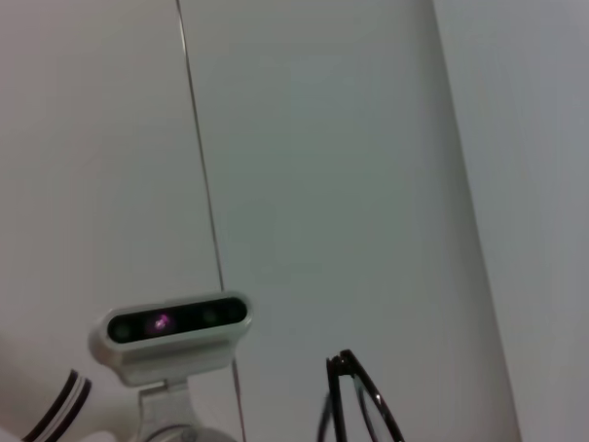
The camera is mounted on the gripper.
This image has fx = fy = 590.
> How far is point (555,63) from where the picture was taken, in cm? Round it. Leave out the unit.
65
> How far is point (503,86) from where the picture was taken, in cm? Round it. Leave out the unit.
74
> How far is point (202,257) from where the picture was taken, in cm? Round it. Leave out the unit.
75
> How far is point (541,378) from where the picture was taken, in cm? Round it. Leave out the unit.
76
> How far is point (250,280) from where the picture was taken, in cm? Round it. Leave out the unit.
77
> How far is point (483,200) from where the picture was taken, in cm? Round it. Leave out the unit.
83
